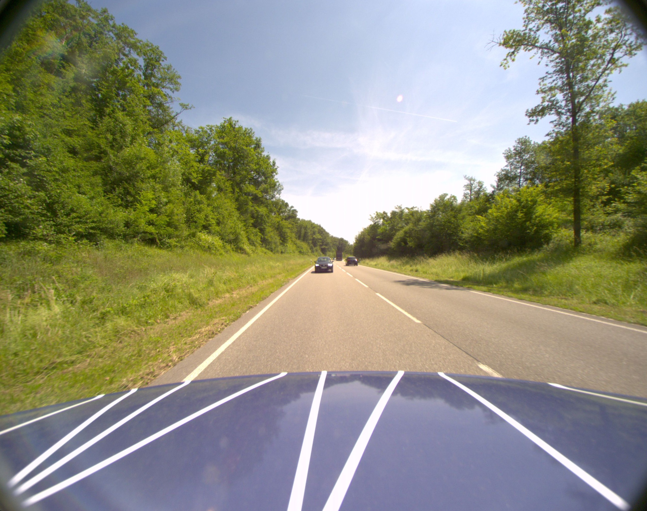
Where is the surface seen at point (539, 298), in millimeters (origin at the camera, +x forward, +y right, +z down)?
(8383, 7936, 1494)

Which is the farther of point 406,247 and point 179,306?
point 406,247

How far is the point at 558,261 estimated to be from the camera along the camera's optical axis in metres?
12.5

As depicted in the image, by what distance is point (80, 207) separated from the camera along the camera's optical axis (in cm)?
865

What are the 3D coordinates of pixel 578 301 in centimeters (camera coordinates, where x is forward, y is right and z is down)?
(766, 854, 146)

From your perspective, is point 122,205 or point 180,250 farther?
point 180,250

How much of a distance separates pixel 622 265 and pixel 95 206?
23370 mm

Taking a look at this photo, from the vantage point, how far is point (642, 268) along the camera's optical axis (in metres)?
8.63

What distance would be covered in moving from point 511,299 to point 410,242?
2830cm

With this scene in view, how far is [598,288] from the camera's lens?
340 inches

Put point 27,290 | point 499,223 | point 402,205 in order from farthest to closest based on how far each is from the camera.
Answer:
point 402,205
point 499,223
point 27,290

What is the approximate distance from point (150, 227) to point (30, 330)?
33.0 feet

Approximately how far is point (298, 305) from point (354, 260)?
87.4 feet

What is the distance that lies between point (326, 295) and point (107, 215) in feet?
33.2

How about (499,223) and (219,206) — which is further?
(219,206)

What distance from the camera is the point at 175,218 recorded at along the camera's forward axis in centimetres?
1451

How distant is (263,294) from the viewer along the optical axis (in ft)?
33.2

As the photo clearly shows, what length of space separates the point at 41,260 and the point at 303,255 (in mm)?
70894

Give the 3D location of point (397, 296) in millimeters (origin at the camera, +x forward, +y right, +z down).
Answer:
(9157, 2907, 1533)

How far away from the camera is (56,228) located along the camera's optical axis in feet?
27.5

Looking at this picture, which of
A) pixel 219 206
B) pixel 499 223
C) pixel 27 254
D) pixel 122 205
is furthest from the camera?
pixel 219 206

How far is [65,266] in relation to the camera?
24.2 ft

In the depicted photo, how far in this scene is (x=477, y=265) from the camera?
667 inches
